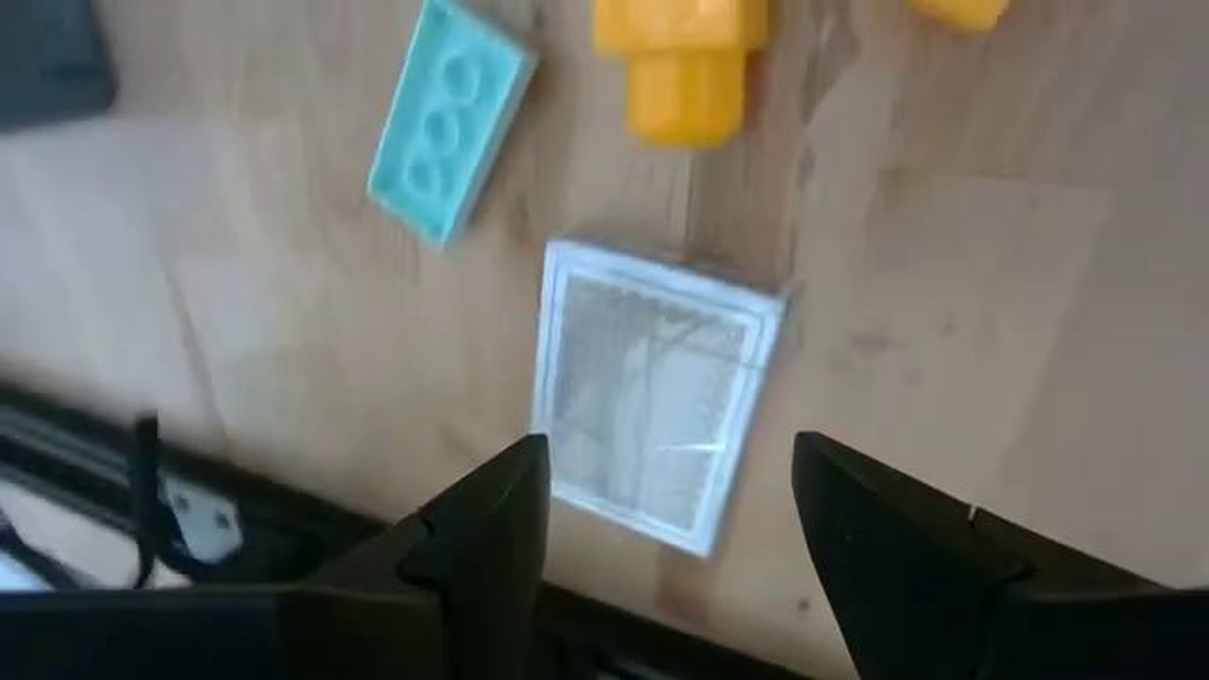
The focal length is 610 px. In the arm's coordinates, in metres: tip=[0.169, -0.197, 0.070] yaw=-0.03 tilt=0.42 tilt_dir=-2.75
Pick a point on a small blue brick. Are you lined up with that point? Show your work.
Small blue brick: pixel (467, 68)
Where the gripper would land: (760, 268)
Offset right in the picture: about -0.092 m
Offset up in the picture: about 0.053 m
Picture right, in the arm's axes = (cos(yaw), sin(yaw)) = (cos(-0.03), sin(-0.03)) = (1.000, -0.030)
Picture up, in the arm's axes = (-sin(yaw), cos(yaw)) = (0.030, 1.000)
Move = offset right * picture right + offset up * picture up = -0.092 * (1.000, -0.030) + 0.053 * (0.030, 1.000) = (-0.090, 0.056) m
Goal = tip + move = (0.169, -0.197) + (-0.090, 0.056) = (0.079, -0.141) m
Length of the move = sqrt((-0.090)^2 + 0.056^2) = 0.106 m
Lined up (within 0.02 m)? 0.106 >= 0.02, so no
